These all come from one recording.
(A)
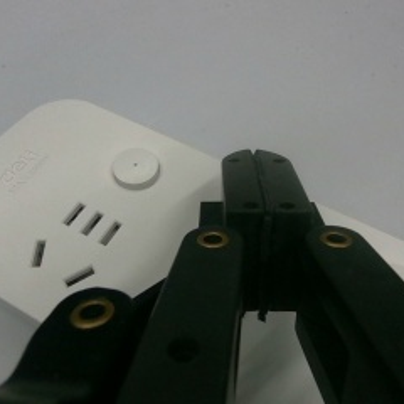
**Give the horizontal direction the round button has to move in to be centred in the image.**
Right

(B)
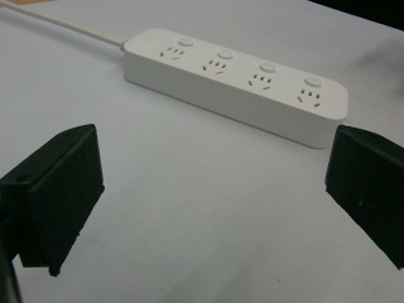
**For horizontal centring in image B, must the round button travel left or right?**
Left

